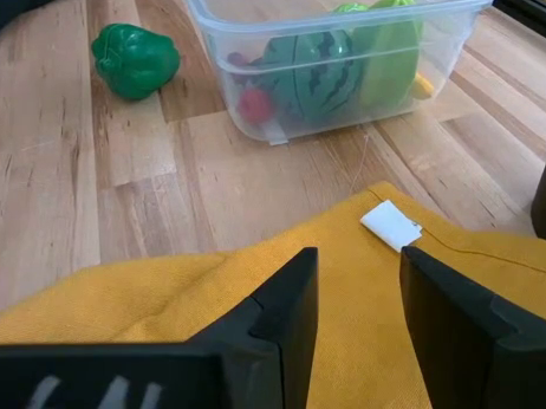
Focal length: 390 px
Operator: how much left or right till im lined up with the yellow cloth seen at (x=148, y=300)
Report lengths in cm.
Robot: left by 8.2cm
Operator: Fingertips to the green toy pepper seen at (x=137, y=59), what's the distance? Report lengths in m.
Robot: roughly 0.218m
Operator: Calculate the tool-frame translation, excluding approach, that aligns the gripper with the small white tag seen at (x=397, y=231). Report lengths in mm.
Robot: right by 24mm, then down by 24mm
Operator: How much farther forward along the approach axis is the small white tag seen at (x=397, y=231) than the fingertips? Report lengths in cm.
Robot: roughly 7.4cm
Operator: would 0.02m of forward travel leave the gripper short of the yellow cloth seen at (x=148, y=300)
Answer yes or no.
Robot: yes
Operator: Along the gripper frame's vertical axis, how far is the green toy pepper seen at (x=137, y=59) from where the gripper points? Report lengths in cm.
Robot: up by 5.2cm
